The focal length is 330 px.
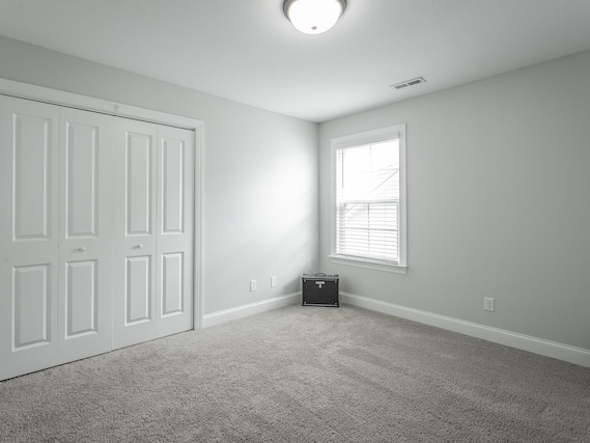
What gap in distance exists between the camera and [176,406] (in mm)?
2101

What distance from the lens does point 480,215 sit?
337 centimetres

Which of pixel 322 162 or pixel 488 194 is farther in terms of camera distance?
pixel 322 162

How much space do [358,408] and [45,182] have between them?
9.44ft

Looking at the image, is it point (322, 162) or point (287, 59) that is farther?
point (322, 162)

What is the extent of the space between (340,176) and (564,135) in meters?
2.43

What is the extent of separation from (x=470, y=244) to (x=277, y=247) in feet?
7.34

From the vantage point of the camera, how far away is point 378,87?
350 cm

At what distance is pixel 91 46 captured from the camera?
255 centimetres

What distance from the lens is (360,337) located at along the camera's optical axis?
3308 mm

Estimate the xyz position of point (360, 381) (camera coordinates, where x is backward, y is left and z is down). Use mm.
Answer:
(-2457, -483, 1187)

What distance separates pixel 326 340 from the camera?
10.6 feet

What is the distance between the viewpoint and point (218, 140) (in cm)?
368

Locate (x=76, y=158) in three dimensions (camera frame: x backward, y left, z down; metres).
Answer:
(-2.70, 1.85, -0.53)

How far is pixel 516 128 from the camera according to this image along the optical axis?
312 cm

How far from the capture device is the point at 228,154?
378 centimetres

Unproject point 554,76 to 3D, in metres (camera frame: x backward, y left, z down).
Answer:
(-2.91, -2.23, -1.25)

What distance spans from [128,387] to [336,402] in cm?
148

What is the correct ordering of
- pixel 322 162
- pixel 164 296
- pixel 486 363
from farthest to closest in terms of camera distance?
pixel 322 162 > pixel 164 296 > pixel 486 363

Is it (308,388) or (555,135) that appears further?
(555,135)

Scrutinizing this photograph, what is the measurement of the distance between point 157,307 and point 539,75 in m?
4.15

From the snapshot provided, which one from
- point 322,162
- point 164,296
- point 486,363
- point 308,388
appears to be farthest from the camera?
point 322,162

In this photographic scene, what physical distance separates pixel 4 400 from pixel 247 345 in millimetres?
1770
